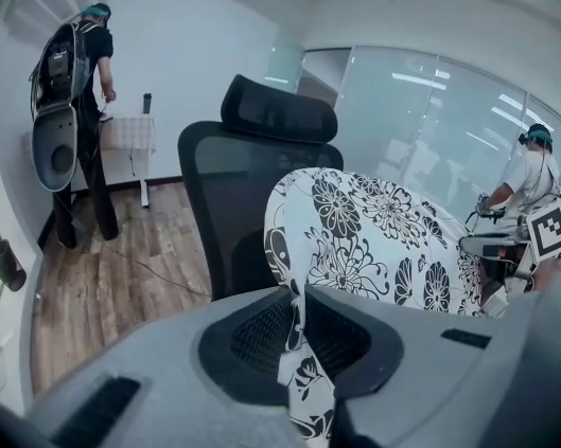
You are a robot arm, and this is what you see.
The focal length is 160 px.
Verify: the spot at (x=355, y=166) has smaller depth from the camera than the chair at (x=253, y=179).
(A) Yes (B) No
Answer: (B)
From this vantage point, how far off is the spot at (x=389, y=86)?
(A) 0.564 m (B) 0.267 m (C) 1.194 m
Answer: (C)
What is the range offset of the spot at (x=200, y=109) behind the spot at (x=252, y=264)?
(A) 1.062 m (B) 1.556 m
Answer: (A)
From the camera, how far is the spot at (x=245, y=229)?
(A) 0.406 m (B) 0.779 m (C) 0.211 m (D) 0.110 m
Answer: (A)
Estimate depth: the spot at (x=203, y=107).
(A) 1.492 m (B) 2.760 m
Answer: (A)
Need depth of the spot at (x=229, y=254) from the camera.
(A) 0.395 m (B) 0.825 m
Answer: (A)
